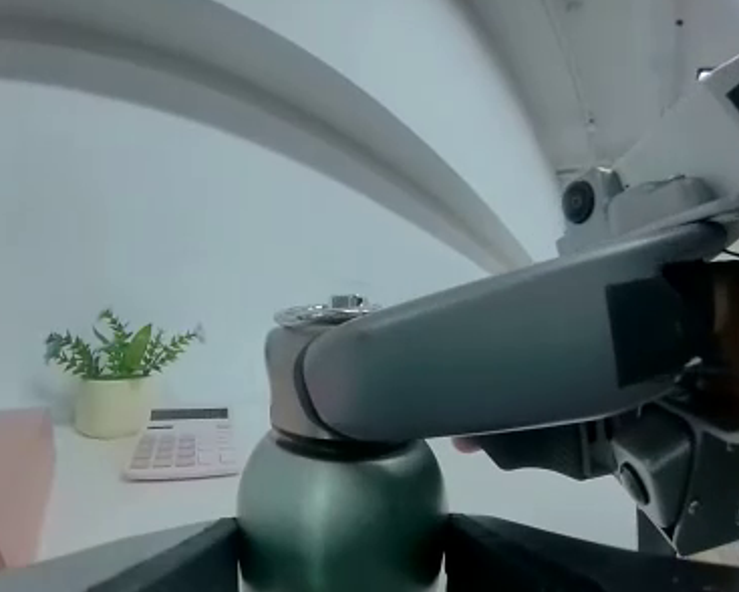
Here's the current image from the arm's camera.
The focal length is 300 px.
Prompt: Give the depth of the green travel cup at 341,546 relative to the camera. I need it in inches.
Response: 2.1

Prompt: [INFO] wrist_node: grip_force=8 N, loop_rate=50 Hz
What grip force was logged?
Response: 8 N

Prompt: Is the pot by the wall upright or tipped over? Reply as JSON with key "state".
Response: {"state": "upright"}

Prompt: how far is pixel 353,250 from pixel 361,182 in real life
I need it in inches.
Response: 8.6

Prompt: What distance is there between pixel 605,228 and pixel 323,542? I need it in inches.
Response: 5.3

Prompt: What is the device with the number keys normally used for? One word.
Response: Calculating

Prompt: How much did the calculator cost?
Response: Can't tell from the photo.

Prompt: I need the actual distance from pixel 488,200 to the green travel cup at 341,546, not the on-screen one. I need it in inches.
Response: 53.5

